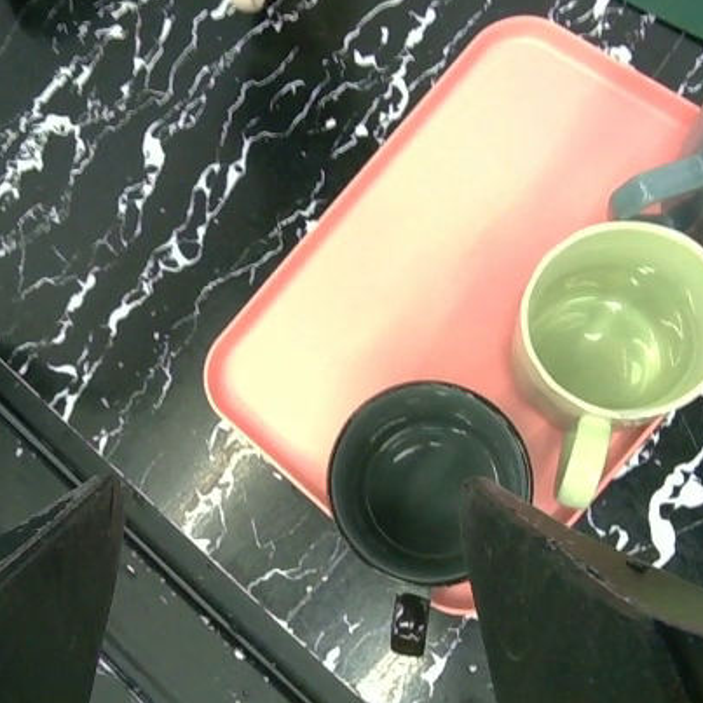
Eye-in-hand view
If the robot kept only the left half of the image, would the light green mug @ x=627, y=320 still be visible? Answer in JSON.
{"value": "no"}
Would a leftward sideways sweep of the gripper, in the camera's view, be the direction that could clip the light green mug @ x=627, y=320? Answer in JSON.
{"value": "no"}
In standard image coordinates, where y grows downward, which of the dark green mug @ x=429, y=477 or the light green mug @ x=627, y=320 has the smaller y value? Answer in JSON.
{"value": "the light green mug"}
